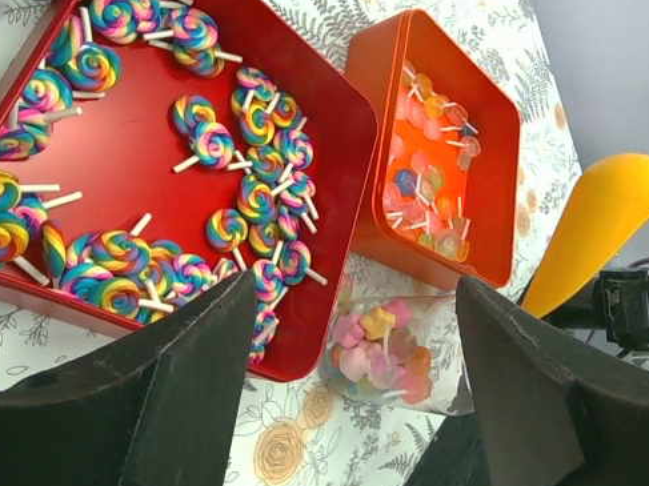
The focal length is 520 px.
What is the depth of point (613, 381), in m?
0.07
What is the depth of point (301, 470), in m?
0.34
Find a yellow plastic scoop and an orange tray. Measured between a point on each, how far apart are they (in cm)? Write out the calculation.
Yellow plastic scoop: pixel (627, 188), depth: about 25.5 cm
Orange tray: pixel (472, 84), depth: about 48.5 cm
Difference across the image: about 11.5 cm
Depth difference = 48.5 - 25.5 = 23.0 cm
Straight-line distance = sqrt(difference across the image^2 + depth difference^2) = sqrt(11.5^2 + 23.0^2) = 25.7 cm
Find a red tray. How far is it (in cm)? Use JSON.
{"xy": [117, 152], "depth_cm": 27.1}
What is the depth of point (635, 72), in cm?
72.3
